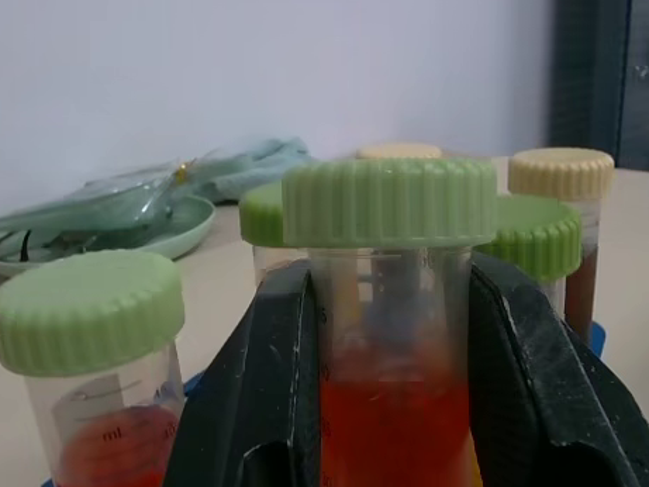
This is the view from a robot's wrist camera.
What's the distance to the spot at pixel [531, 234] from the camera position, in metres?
Close to 0.128 m.
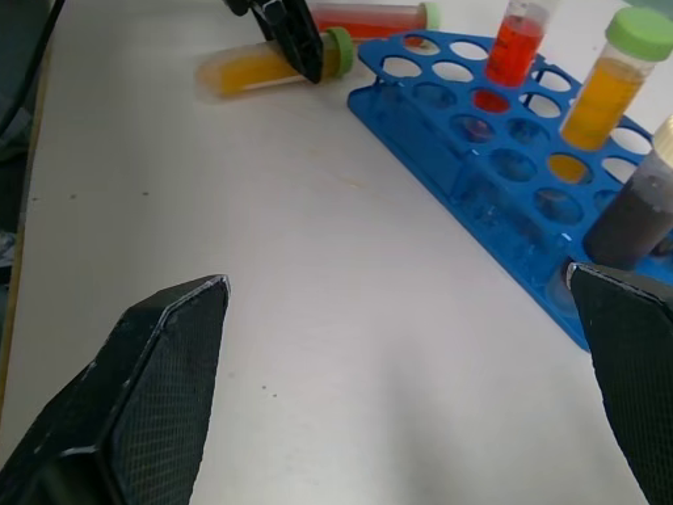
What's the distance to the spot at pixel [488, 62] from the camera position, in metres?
Close to 0.342 m.
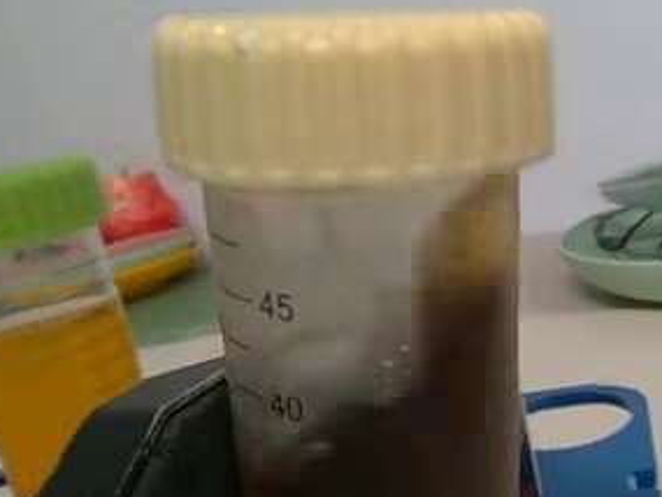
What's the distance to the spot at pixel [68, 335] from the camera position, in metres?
Close to 0.182 m.
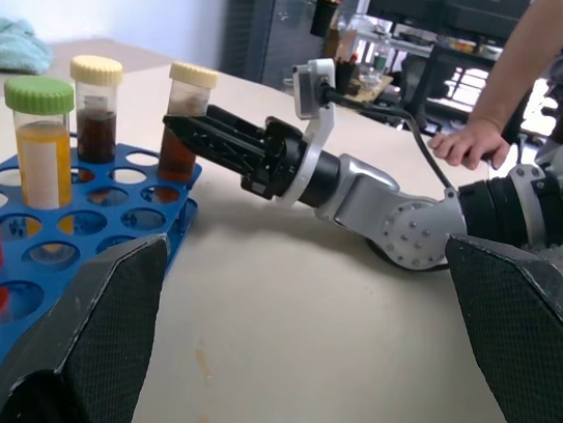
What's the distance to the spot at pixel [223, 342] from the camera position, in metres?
Close to 0.238 m.
